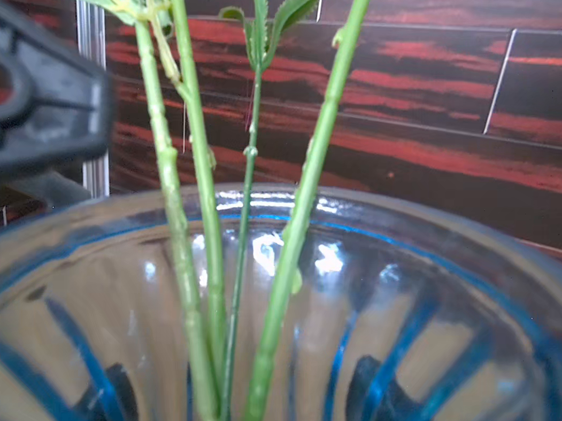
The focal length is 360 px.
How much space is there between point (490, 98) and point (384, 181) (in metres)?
0.154

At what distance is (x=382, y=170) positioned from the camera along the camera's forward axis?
0.532 metres

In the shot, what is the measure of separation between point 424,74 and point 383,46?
6.1 centimetres

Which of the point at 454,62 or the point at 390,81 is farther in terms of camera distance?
the point at 390,81

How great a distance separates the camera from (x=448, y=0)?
0.444 metres

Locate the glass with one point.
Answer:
[432,265]

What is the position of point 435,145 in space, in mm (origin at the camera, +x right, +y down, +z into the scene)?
(196, -81, 499)

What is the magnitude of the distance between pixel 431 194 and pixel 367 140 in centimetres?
10.8

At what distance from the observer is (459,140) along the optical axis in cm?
48.7

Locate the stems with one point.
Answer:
[207, 201]

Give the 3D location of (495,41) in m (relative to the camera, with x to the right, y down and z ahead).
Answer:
(0.242, -0.183, 0.441)

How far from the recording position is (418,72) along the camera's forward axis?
47.8cm

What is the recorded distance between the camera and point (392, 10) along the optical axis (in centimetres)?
46.7

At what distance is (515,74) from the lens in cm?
44.5

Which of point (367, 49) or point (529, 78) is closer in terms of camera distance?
point (529, 78)

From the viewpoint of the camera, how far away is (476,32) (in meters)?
0.444

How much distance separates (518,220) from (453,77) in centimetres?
18.2

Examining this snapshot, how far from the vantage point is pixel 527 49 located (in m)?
0.434
